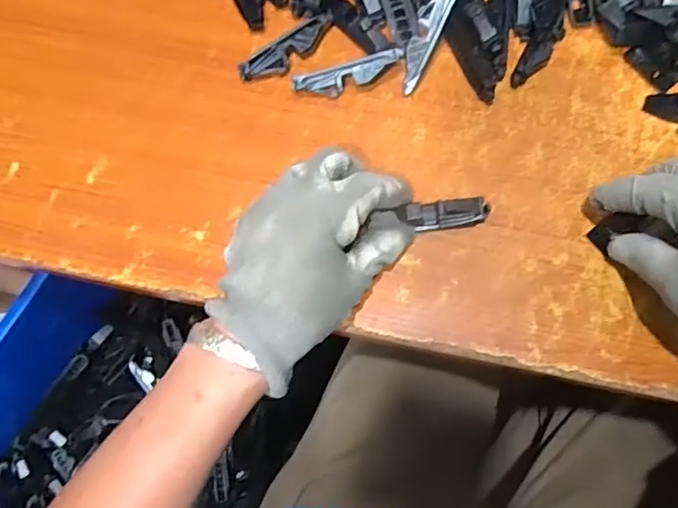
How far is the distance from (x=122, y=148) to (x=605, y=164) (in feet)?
1.132

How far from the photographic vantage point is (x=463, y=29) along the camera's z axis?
1.263 feet

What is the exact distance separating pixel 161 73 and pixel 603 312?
0.358 m

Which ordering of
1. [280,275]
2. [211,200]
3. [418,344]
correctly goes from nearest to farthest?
[280,275], [418,344], [211,200]

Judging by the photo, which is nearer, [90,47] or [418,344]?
[418,344]

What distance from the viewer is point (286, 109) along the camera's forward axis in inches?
15.78

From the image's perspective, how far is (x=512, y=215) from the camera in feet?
1.180

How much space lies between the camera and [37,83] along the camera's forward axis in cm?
42.2

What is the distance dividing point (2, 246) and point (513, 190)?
13.79 inches

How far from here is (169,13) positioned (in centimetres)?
43.1

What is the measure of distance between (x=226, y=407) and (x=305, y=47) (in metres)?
0.260

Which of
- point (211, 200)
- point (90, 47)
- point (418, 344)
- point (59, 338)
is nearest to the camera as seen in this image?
point (418, 344)

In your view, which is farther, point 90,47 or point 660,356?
point 90,47

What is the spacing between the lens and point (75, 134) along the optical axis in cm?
41.2

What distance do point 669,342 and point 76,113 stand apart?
441 millimetres

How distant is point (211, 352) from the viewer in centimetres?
30.5

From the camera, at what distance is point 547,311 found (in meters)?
0.340

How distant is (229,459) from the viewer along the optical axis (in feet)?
2.393

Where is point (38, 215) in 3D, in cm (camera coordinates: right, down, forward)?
(-20.5, -2.8, 39.6)

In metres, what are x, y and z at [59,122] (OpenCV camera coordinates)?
(-0.202, -0.097, 0.415)

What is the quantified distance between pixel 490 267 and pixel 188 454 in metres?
0.211

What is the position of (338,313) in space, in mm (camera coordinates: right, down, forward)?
(1, 34, 316)
